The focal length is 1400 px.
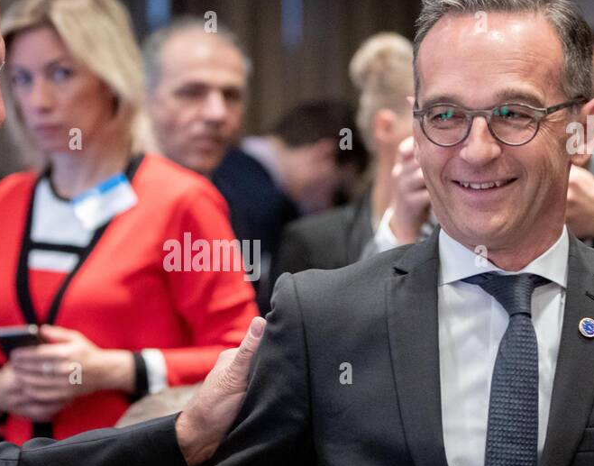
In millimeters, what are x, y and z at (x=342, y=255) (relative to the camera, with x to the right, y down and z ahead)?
(71, 35, 2189)

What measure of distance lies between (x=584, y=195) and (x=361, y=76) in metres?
1.11

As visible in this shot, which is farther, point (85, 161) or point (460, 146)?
point (85, 161)

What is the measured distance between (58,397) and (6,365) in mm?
177

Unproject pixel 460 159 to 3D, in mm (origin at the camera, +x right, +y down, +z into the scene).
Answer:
(196, -87, 1712)

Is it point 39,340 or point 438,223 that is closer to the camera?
point 438,223

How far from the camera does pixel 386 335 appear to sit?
69.2 inches

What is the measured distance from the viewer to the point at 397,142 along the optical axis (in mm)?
2587

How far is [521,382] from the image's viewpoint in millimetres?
1713

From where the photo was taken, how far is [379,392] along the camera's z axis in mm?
1735

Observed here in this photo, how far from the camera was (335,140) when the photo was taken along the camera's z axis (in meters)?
4.49

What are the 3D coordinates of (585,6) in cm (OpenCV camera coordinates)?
(142, -111, 710)

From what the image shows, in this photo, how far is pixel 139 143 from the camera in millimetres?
3015

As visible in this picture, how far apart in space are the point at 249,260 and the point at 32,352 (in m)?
1.00

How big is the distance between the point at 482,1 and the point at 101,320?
1.21 meters

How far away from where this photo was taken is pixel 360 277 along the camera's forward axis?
1.82 meters

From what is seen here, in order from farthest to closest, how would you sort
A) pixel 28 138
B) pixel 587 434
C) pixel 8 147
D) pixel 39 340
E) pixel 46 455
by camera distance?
pixel 8 147, pixel 28 138, pixel 39 340, pixel 46 455, pixel 587 434

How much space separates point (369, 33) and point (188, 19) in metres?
3.00

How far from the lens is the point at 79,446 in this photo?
6.68ft

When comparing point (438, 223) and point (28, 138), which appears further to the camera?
point (28, 138)

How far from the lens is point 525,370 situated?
172 centimetres

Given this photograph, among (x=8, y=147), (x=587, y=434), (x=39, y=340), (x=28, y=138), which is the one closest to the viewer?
(x=587, y=434)

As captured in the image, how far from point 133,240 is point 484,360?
1.14 meters
